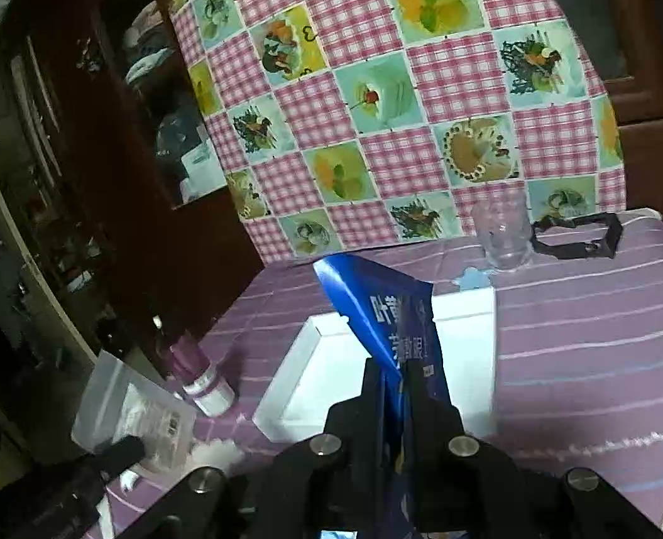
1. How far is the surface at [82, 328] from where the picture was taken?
210 centimetres or so.
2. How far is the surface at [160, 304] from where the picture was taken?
130 centimetres or so.
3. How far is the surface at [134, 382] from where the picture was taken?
24 centimetres or so.
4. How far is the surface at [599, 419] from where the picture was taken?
26 centimetres or so.
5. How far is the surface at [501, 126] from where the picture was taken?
50 centimetres or so.
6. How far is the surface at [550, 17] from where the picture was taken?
37 centimetres or so.
